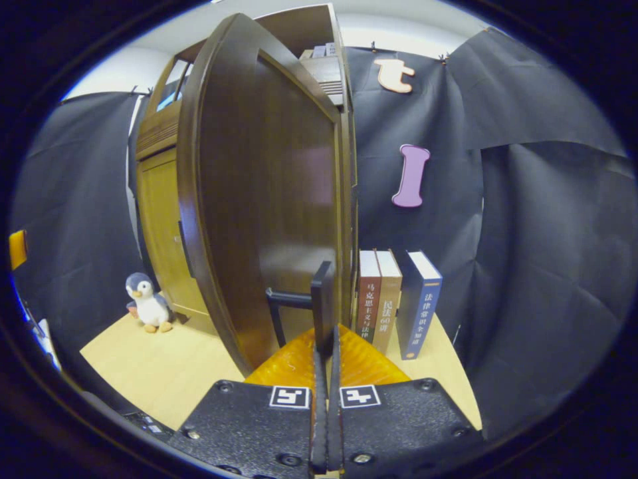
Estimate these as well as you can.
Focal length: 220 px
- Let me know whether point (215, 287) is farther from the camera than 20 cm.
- No
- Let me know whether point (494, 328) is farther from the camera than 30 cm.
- Yes
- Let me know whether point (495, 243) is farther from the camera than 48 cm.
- Yes
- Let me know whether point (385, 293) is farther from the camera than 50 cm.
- No
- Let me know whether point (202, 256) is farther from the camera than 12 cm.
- No
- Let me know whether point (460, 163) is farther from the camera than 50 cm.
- Yes
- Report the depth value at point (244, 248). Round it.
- Approx. 12 cm
